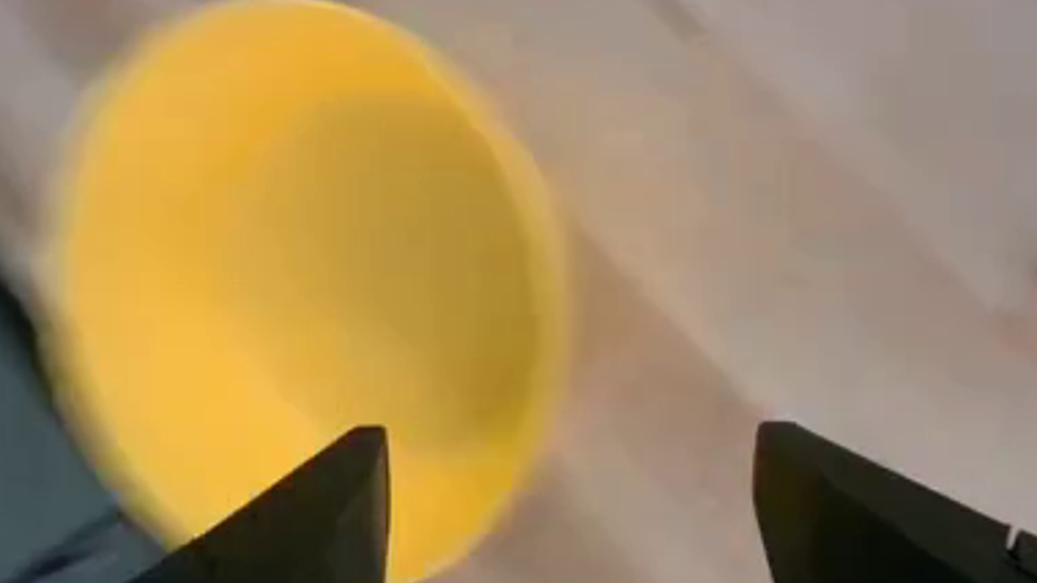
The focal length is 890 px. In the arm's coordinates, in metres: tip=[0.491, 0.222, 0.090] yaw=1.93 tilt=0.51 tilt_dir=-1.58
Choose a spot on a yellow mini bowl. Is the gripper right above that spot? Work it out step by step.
Yellow mini bowl: at (307, 283)
Going straight down, the gripper lands at: (754, 347)
Error right in the picture ≈ -0.109 m
Error up in the picture ≈ 0.008 m
Picture right, in the arm's axes = (cos(yaw), sin(yaw)) = (cos(1.93), sin(1.93)) = (-0.352, 0.936)
Picture up, in the arm's axes = (-sin(yaw), cos(yaw)) = (-0.936, -0.352)
Move = error right × picture right + error up × picture up = -0.109 × (-0.352, 0.936) + 0.008 × (-0.936, -0.352) = (0.031, -0.105) m
Target = tip + move = (0.491, 0.222) + (0.031, -0.105) = (0.522, 0.117) m
Length of the move = √(0.031² + (-0.105)²) = 0.109 m
Lined up (within 0.02 m)? 0.109 ≥ 0.02, so no
